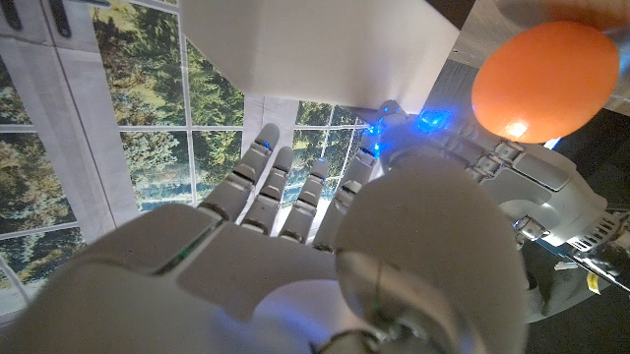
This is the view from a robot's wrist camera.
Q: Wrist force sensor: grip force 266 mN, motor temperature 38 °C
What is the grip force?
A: 266 mN
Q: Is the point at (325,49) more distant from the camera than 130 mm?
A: nope
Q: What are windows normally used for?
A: They let in light and let people see outside.
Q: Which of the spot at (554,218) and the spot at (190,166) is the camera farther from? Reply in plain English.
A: The farther one is the spot at (190,166).
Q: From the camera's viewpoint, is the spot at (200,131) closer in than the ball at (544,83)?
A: nope
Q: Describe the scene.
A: A pale robotic hand with jointed fingers fills much of the foreground, with another robotic hand at the right near a smooth orange rounded object. Small blue lights glow near the fingers. Behind them are white-framed panes showing trees, and a pale panel is at the top.
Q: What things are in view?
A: Robot hands, an orange rounded object, window panes, trees, a pale panel
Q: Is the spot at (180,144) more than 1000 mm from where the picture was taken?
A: nope
